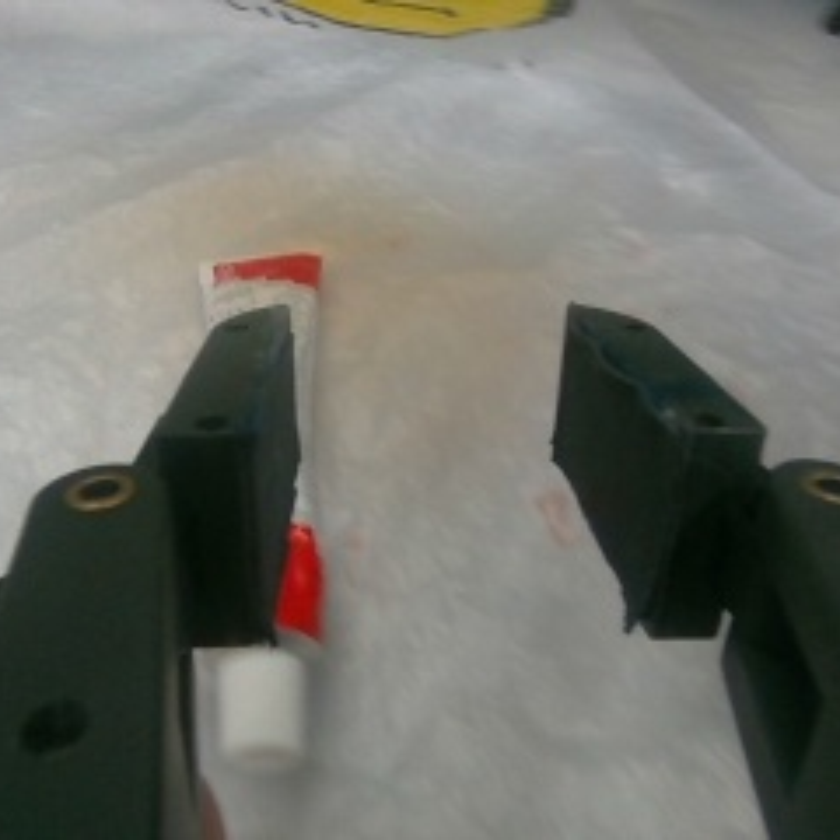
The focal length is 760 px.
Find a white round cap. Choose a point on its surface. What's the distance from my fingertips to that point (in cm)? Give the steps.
Where the fingertips would meet: at (423, 388), depth ≈ 10.8 cm
White round cap: at (260, 673), depth ≈ 13.5 cm
Ahead = object depth - fingertip depth = 13.5 - 10.8 = 2.7 cm
Right of the fingertips ≈ -2.8 cm
Down from the fingertips ≈ 5.0 cm
Straight-line distance = sqrt(ahead^2 + right^2 + down^2) = sqrt(2.7^2 + (-2.8)^2 + 5.0^2) = 6.3 cm
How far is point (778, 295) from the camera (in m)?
0.22
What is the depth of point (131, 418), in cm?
17.2
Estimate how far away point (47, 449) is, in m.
0.16
